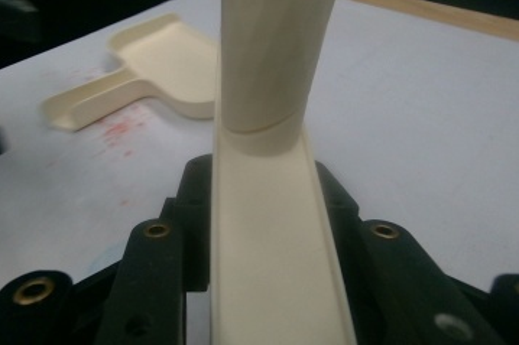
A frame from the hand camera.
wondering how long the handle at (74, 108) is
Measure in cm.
around 8.2 cm

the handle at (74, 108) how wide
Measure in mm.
around 30 mm

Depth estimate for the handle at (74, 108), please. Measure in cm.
around 24.3 cm

